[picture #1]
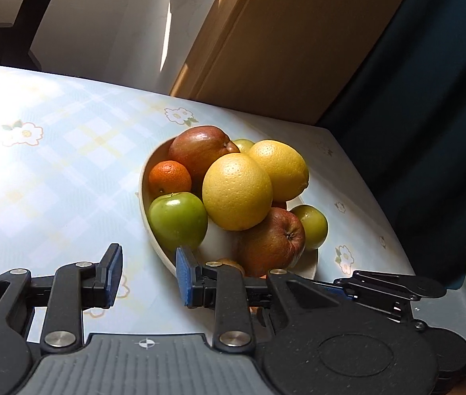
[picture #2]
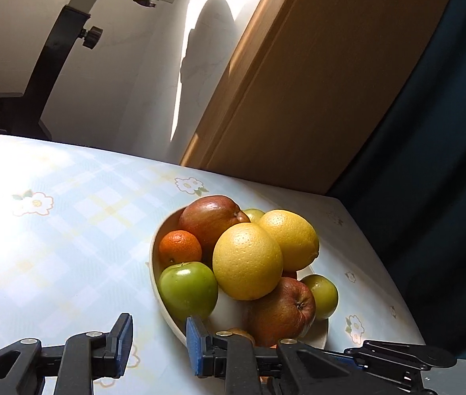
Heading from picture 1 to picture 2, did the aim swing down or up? up
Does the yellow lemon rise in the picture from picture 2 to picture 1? yes
